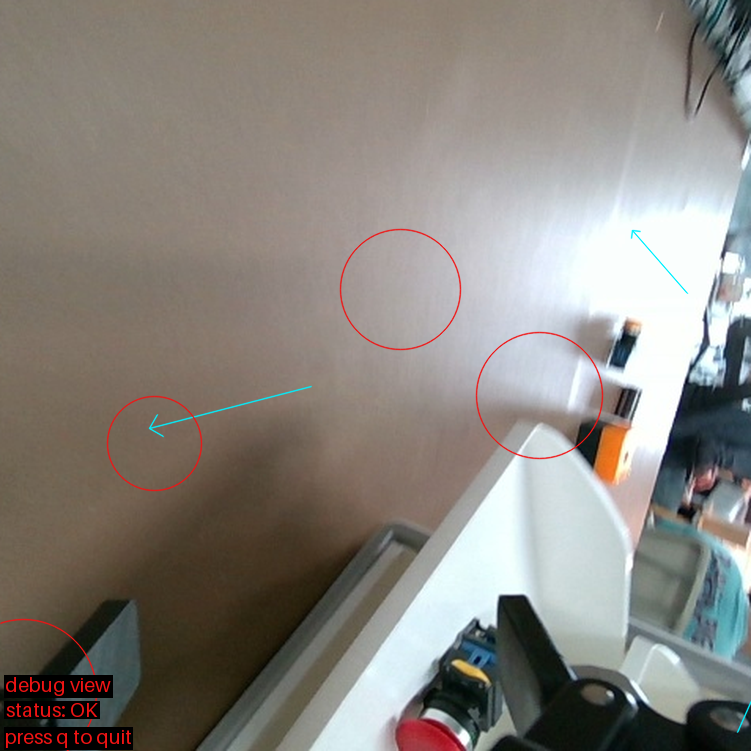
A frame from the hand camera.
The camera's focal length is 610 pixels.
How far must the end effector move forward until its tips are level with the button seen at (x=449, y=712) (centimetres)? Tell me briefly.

Around 9.9 cm to go.

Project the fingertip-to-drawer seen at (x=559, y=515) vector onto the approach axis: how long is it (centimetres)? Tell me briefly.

18.6 cm from the fingertips.

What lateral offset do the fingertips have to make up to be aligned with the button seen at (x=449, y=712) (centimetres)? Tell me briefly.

Maybe 5.1 cm to the right.

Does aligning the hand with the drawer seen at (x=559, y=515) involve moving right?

Yes

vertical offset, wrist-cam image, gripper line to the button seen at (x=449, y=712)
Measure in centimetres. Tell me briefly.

I'd say 9.6 cm down.

